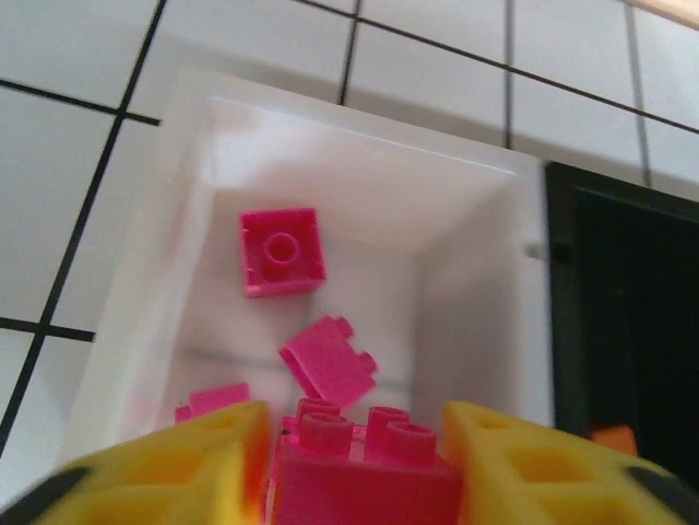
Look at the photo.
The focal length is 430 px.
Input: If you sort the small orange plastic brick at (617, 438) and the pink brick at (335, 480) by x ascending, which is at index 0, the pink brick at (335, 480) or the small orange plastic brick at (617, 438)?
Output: The pink brick.
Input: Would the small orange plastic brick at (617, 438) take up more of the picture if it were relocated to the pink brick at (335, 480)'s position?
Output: Yes.
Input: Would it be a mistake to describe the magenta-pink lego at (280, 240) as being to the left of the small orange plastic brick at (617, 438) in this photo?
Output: No.
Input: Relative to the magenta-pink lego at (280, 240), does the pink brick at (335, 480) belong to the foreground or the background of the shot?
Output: The foreground.
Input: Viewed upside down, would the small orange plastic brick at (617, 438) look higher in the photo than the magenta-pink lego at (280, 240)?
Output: Yes.
